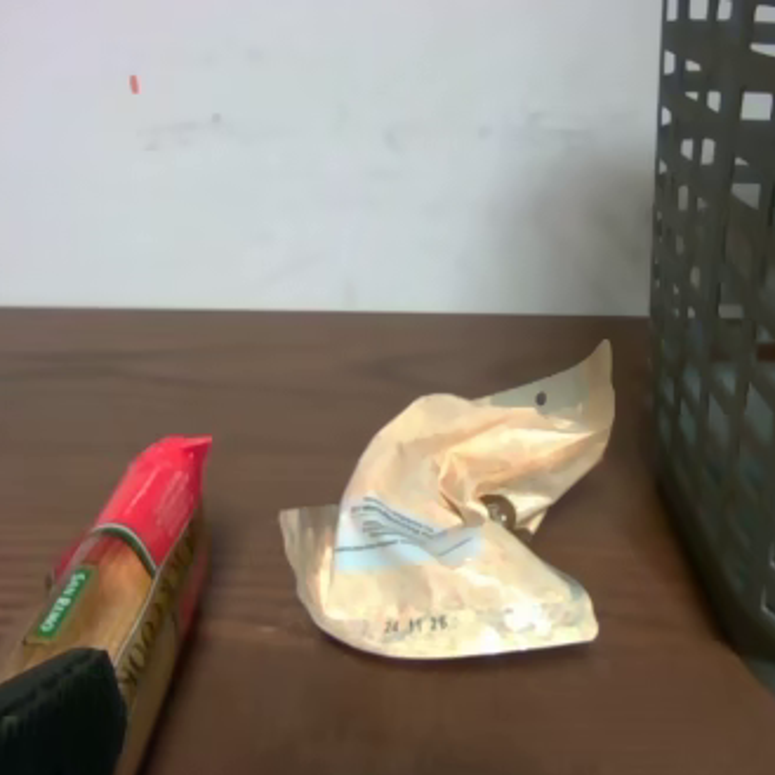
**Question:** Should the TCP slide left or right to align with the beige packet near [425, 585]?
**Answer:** The beige packet near [425, 585]? left.

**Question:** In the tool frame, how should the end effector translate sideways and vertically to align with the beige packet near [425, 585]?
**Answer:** The gripper should go 0.021 m left and 0.116 m down.

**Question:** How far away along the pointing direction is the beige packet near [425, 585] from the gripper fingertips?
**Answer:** Still 0.172 m.

